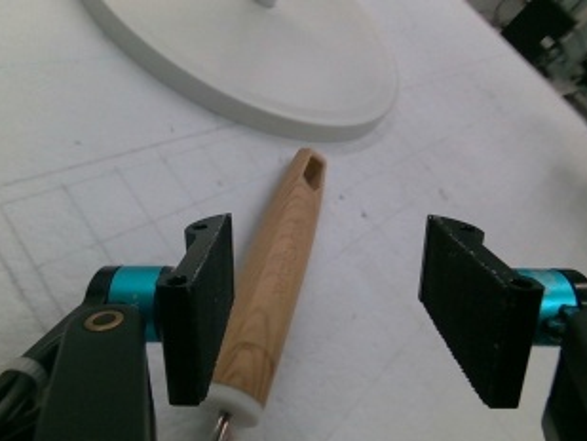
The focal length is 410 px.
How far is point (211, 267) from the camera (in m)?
0.08
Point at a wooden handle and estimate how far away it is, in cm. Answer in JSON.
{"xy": [270, 276], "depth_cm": 14.0}
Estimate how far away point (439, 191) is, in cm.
25.3
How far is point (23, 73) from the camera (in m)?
0.16
